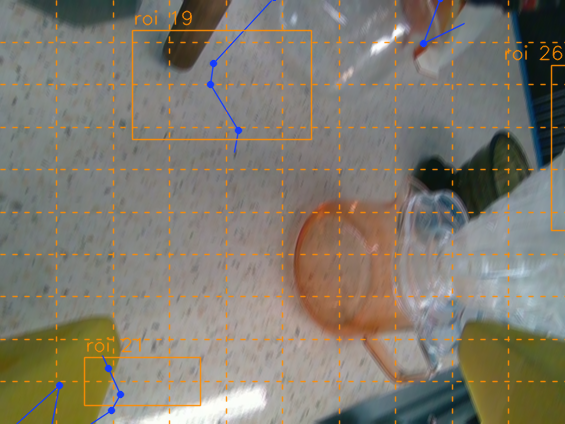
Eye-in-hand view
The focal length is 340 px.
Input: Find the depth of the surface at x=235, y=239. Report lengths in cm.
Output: 22.6
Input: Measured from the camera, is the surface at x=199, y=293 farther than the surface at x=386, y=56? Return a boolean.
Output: false
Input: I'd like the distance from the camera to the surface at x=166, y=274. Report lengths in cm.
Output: 19.5
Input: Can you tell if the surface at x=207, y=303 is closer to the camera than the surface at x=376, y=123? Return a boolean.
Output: true
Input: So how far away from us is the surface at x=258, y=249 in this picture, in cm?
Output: 23.6
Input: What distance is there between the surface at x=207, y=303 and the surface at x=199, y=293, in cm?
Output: 0.8
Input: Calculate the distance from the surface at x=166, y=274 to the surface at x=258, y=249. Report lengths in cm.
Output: 6.5
